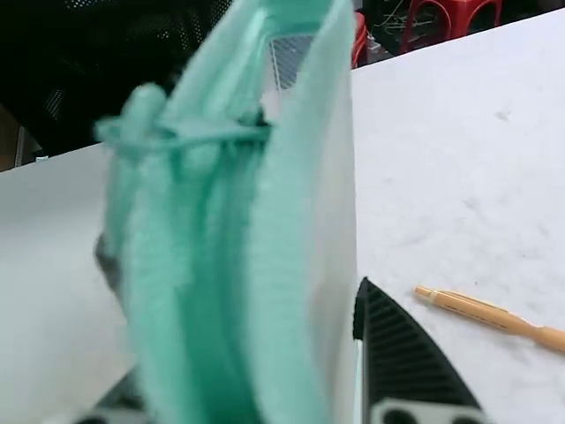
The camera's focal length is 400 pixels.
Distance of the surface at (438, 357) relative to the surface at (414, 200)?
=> 8.8 in
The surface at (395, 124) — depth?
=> I'd estimate 16.0 in.
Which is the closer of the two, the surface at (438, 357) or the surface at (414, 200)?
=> The surface at (438, 357) is the nearer one.
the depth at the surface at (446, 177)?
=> Roughly 13.8 in from the viewpoint.
